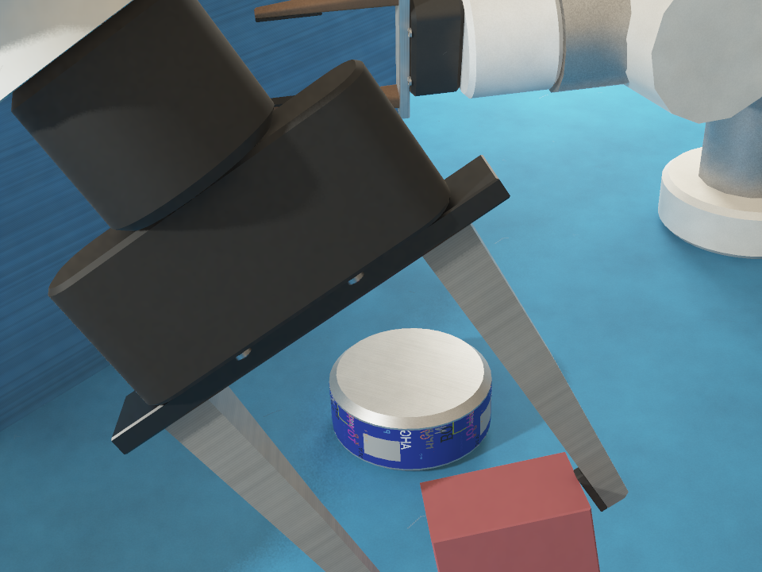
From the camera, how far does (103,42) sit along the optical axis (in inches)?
8.08

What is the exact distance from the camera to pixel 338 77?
0.760 feet

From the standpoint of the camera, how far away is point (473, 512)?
0.906 ft

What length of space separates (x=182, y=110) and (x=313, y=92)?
0.117 feet

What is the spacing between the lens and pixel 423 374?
0.516 metres

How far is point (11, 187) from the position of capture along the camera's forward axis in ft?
1.653

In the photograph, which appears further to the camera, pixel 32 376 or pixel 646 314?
pixel 646 314

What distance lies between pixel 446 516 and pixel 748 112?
0.458 m

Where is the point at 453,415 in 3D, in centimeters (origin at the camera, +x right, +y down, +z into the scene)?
(3.6, 6.4, 49.1)

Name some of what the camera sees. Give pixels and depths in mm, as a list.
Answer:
- can [410, 399]: 499 mm

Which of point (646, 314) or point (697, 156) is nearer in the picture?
point (646, 314)

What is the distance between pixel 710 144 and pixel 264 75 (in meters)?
0.302

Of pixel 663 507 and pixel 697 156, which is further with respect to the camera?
pixel 697 156

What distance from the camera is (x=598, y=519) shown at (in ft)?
1.550

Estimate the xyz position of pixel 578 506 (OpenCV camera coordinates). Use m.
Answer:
(0.053, 0.060, 0.269)

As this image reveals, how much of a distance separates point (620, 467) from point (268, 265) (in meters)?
0.319

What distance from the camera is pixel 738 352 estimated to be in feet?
1.902

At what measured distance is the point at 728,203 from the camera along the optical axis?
26.03 inches
